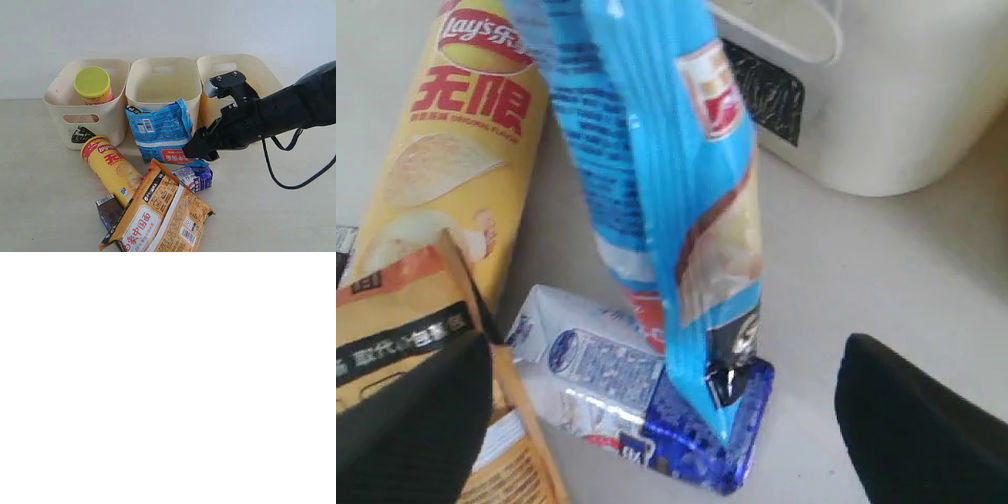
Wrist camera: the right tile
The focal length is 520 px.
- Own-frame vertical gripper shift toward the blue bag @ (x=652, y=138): up
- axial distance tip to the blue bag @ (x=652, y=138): 11 millimeters
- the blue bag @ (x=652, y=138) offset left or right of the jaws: left: 3 millimeters
